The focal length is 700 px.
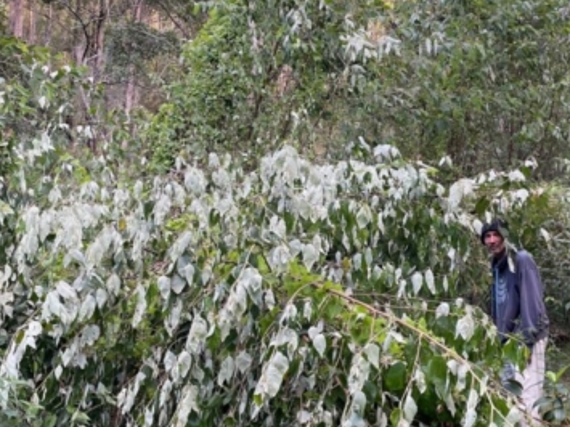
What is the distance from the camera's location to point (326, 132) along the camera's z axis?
6.09 metres

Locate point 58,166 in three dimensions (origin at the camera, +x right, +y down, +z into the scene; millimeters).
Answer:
(-1313, -274, 4284)

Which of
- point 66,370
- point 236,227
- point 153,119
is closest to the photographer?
point 236,227

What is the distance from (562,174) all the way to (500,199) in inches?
155

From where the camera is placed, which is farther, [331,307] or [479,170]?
[479,170]

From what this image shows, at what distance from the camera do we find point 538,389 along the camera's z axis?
377cm

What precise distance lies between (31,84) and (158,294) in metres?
2.29

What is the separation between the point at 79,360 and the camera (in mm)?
3436

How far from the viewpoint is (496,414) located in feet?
7.58

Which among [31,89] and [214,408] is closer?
[214,408]

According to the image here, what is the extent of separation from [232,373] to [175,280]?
450mm

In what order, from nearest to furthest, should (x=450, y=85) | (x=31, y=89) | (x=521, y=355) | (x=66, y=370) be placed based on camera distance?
(x=521, y=355) < (x=66, y=370) < (x=31, y=89) < (x=450, y=85)

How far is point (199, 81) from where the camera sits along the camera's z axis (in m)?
6.29

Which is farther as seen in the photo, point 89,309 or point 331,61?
point 331,61

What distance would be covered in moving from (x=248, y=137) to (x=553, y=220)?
2.67 metres

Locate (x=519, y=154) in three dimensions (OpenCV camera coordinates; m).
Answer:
(2.25, -0.56, 6.59)

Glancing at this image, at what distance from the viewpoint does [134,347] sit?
11.2ft

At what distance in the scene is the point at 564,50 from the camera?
626cm

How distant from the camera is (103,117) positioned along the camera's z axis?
505cm

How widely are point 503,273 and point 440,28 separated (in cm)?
229

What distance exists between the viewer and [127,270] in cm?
330

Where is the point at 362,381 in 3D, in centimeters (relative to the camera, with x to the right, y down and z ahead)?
(27, 58, 242)

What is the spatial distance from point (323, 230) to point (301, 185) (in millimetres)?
234
